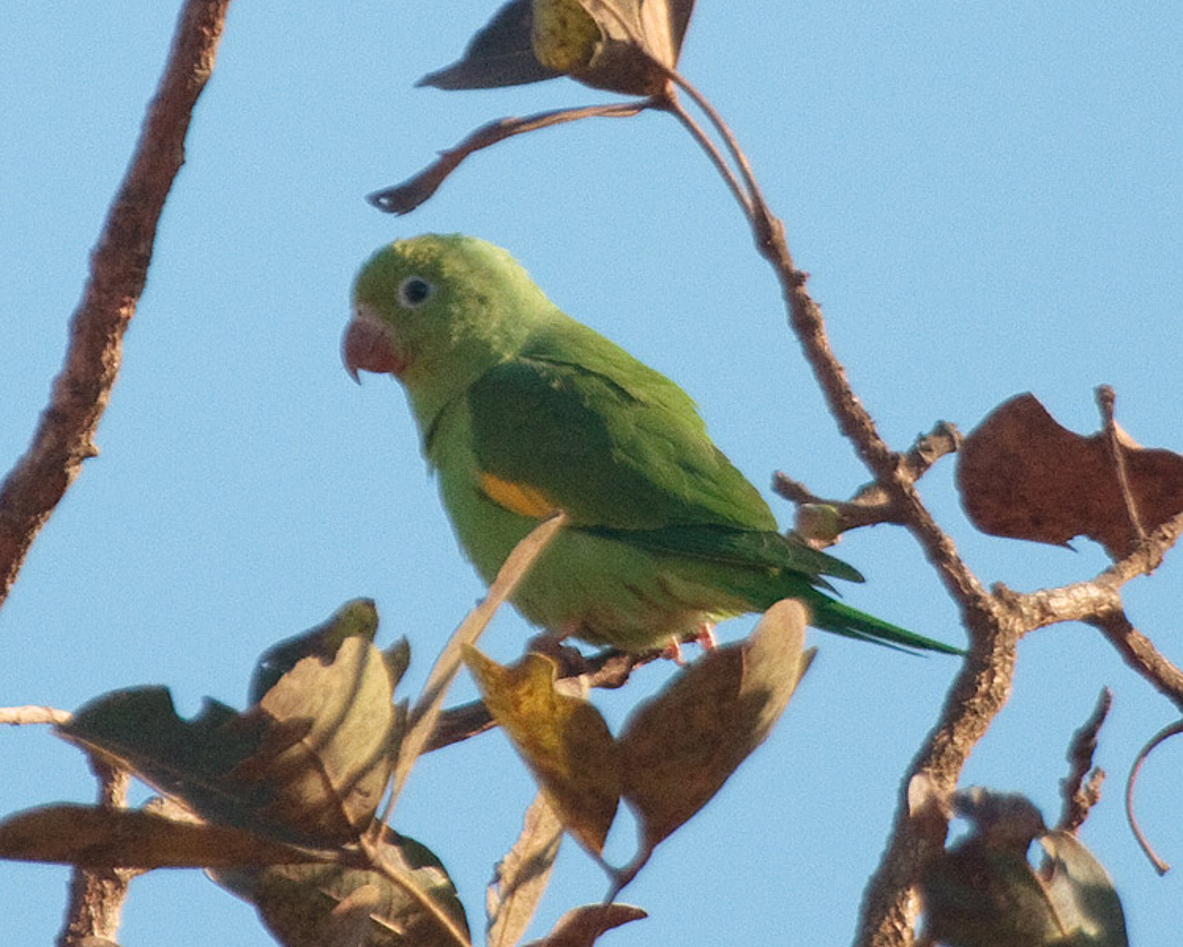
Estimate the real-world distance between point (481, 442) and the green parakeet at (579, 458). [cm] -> Approx. 3.4 cm.
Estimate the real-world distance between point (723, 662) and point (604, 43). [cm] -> Approx. 13.4 cm.
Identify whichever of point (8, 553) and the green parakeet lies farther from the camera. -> The green parakeet.
